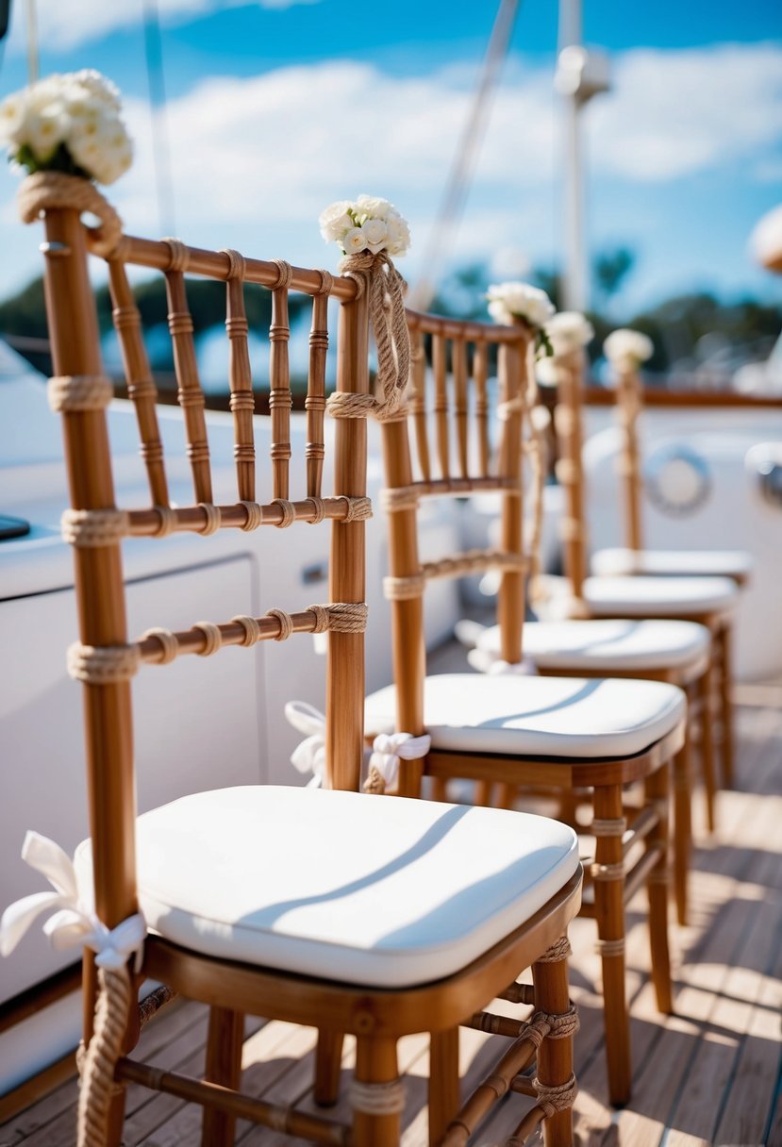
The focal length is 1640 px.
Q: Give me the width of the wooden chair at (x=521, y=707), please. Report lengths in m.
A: 0.32 meters.
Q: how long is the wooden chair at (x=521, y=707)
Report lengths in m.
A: 0.86 meters.
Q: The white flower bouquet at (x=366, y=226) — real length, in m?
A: 0.08 meters.
